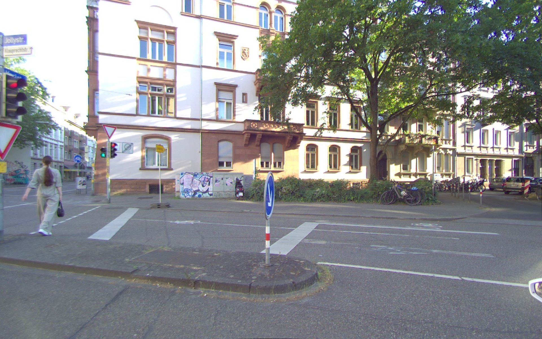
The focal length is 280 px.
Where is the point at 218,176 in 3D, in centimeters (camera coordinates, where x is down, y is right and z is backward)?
(35, -350, -1797)

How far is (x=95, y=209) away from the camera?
465 inches

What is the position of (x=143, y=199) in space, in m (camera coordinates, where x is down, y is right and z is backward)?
(1.55, -7.45, -16.02)

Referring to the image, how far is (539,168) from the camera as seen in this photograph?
37.4 meters

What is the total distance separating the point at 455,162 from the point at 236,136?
84.4ft

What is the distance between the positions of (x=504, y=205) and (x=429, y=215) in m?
6.30

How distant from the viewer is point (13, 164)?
152ft

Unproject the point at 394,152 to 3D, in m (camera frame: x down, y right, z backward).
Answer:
(-1.87, 12.64, -28.90)

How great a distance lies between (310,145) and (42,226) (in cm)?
2206

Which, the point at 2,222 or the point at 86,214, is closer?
the point at 2,222

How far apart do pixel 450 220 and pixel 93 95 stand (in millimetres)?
23963

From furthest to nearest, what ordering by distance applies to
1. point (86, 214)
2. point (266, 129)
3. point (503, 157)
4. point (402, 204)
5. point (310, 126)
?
point (503, 157) > point (310, 126) > point (266, 129) > point (402, 204) > point (86, 214)

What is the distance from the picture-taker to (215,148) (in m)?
22.3

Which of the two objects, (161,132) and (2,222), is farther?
(161,132)

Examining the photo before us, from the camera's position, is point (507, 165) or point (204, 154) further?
point (507, 165)

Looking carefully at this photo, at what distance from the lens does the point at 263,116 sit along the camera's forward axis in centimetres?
2409

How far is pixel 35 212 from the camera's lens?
6189 millimetres

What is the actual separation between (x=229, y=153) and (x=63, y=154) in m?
58.9

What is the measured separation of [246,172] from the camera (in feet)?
75.9

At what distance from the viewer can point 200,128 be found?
21719 mm

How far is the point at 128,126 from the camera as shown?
2011 cm

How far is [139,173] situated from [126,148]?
16.0 feet

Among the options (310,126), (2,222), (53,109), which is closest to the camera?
(2,222)
